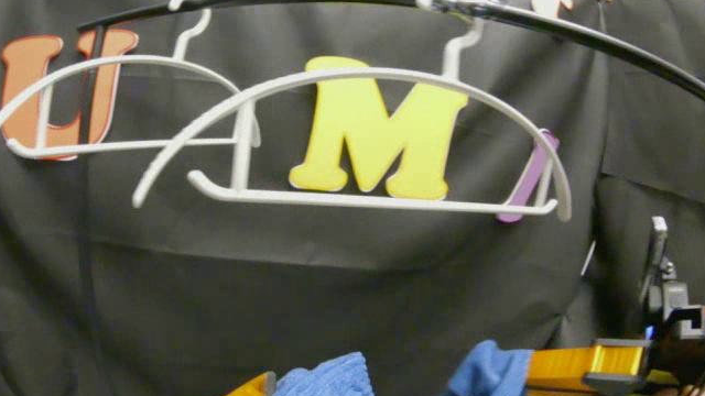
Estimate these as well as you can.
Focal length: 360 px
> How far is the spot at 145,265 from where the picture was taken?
Roughly 60.7 cm.
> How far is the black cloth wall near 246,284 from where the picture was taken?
Roughly 66.6 cm.
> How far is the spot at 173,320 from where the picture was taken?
Roughly 64.6 cm.
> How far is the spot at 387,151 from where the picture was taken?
Roughly 67.8 cm.
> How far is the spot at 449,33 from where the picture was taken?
Roughly 66.6 cm.
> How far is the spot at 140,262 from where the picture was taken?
Roughly 60.3 cm.
